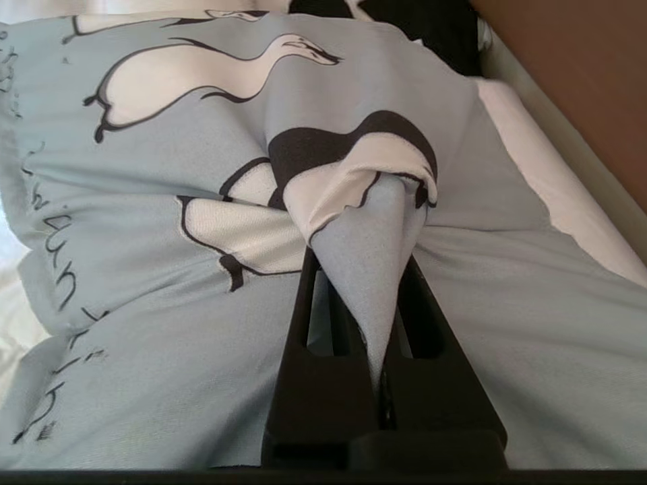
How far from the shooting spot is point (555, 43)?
2.809 feet

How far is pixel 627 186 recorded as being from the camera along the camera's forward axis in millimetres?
746

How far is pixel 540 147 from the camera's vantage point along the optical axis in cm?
84.6

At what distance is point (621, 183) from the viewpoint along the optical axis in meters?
0.756

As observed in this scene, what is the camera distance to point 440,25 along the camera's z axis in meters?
1.121

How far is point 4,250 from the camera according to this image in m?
0.773

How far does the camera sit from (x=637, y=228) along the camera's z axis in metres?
0.730

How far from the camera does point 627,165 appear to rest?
736 mm

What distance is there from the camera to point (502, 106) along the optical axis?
93.1cm
